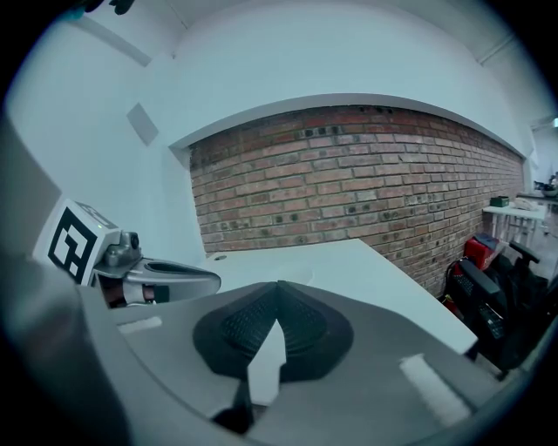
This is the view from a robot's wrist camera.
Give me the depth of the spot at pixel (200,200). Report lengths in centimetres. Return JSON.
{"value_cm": 72.6}

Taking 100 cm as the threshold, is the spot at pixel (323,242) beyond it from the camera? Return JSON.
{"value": false}

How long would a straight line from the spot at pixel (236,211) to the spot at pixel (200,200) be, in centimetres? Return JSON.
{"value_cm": 25.3}

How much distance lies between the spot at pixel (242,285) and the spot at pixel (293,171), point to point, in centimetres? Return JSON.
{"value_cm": 54.3}

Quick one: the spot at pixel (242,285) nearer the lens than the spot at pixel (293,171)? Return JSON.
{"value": true}

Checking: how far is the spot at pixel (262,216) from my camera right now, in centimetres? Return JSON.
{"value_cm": 68.0}

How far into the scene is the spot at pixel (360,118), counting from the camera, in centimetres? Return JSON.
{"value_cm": 52.4}

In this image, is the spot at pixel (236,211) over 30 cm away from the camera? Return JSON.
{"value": true}

